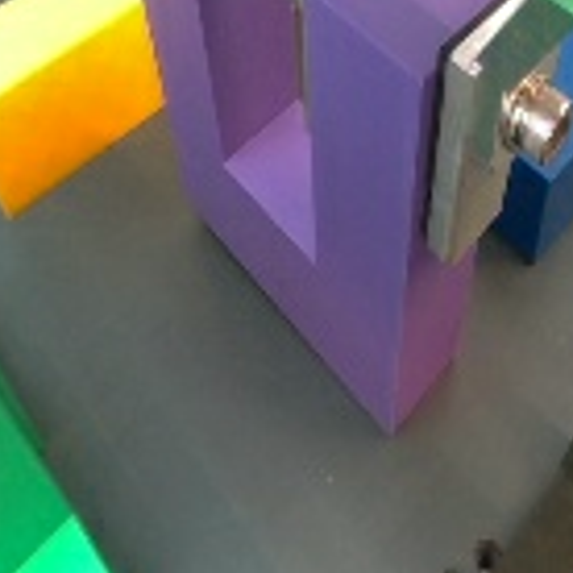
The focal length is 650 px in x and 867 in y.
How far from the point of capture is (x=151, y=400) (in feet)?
0.671

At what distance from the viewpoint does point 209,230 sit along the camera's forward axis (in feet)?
0.776

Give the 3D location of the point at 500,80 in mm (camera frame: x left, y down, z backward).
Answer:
(-40, -29, -117)

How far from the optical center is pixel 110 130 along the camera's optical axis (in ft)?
0.860

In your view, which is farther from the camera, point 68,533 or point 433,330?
point 433,330

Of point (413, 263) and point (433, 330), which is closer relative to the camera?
point (413, 263)

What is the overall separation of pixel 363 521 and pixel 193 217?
107 millimetres

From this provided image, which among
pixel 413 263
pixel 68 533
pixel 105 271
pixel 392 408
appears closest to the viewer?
pixel 68 533

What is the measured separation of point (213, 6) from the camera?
0.609 feet

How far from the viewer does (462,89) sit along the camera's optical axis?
0.397 feet

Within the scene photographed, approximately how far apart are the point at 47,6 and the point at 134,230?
7.1cm

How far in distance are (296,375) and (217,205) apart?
0.208 ft

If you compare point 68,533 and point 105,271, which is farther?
point 105,271

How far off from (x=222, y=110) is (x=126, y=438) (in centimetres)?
8.1

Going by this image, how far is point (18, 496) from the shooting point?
0.414 ft

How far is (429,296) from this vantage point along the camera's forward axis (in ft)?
0.586

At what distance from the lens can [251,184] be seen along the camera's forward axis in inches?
8.40

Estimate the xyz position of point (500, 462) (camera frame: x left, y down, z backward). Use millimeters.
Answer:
(-61, 38, -180)

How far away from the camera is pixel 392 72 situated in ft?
0.420

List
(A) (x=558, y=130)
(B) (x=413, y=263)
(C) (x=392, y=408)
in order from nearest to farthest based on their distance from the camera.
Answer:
1. (A) (x=558, y=130)
2. (B) (x=413, y=263)
3. (C) (x=392, y=408)

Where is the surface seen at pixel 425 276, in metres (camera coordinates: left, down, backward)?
(-0.037, -0.002, -0.169)

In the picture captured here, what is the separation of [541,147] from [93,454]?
0.470 ft

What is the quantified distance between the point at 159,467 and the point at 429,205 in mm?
98
